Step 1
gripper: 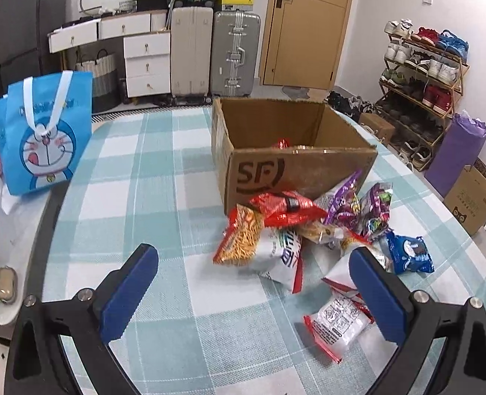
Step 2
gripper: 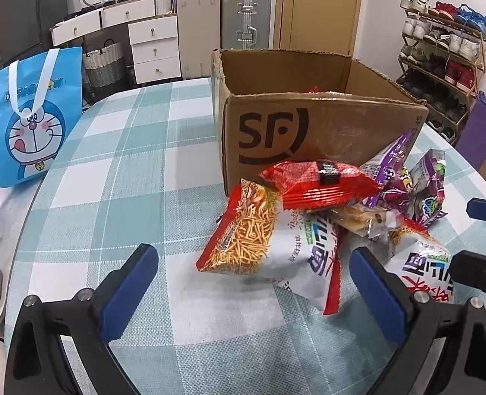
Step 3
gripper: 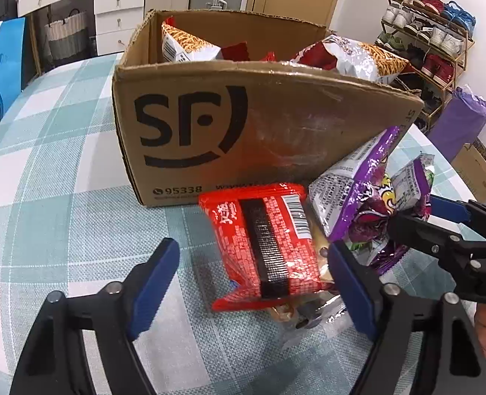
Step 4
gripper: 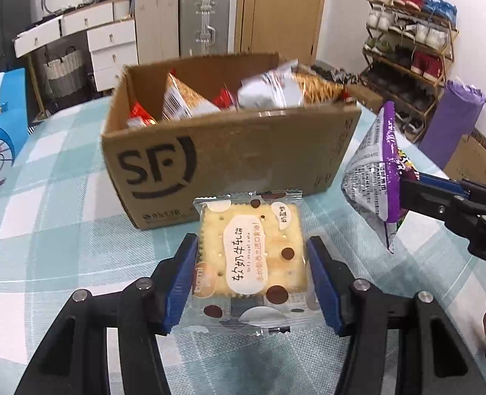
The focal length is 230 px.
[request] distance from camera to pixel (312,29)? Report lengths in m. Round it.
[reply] 2.8 m
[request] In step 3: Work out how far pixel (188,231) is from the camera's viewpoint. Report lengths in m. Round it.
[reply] 0.2 m
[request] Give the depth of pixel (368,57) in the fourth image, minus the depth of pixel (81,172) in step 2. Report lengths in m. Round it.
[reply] 2.0 m
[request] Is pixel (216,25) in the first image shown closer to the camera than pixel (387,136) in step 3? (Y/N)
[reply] N
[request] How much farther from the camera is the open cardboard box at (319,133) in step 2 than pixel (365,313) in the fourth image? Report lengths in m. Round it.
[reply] 0.2 m
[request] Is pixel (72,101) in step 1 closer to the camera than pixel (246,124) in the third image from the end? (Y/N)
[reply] N
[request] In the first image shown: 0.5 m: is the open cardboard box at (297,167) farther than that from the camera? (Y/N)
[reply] N
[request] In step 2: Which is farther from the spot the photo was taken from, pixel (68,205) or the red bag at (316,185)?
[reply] pixel (68,205)
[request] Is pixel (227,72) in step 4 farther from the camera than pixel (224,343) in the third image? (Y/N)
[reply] Y
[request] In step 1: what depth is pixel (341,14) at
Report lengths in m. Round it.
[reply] 2.5 m
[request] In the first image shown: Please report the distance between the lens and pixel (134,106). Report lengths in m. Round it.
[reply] 2.3 m
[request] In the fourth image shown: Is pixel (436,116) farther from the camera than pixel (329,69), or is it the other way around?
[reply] pixel (329,69)
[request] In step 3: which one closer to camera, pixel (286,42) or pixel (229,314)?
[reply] pixel (229,314)
